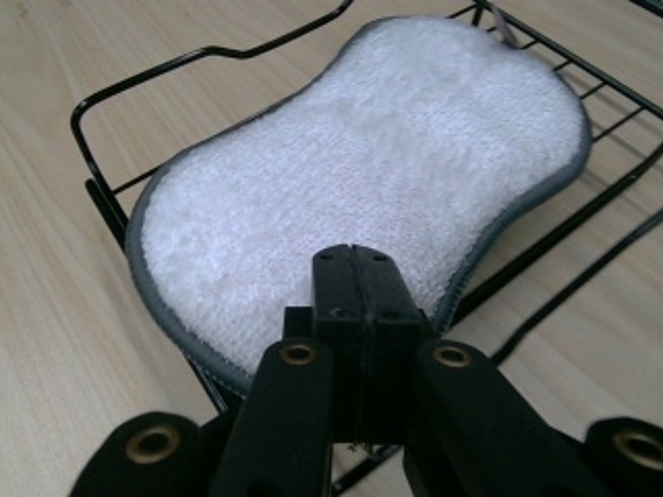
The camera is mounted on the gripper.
> Between the spot at (98, 307) and the spot at (382, 303), how far is it (centimeters)? Number only.
13.8
> Determine whether the spot at (568, 23) or the spot at (208, 382) is closer to the camera.
spot at (208, 382)
> How far into the scene is the spot at (653, 319), counting from the camera (centimeters)? Number only.
17.4
> how much deeper in the frame is the spot at (616, 179) than the spot at (382, 303)
(in centimeters) Number only.
12.8
> Estimate the distance that separates the spot at (208, 382) and the spot at (616, 179). (in centimeters) Number only.
19.6
> Where along the depth axis is the spot at (98, 307), counting from the camera (centimeters)? Number only.
17.3
> Please give distance of the spot at (653, 319) from the spot at (568, 23). (in centimeters) Number only.
18.3
> Is distance camera to the spot at (500, 286) smaller than 8 cm? Write 1 for yes and 0 for no.
0
